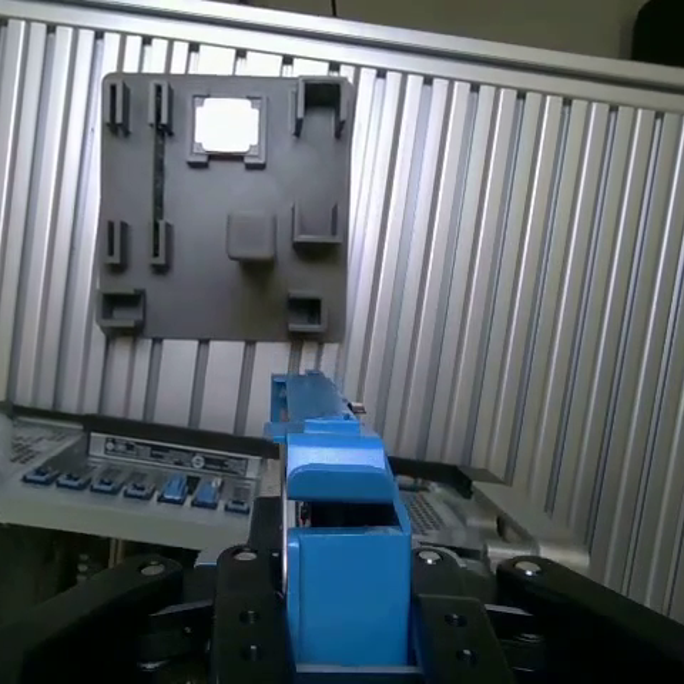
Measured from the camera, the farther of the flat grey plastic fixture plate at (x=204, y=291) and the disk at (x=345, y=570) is the flat grey plastic fixture plate.
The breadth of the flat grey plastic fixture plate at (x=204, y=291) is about 21cm.
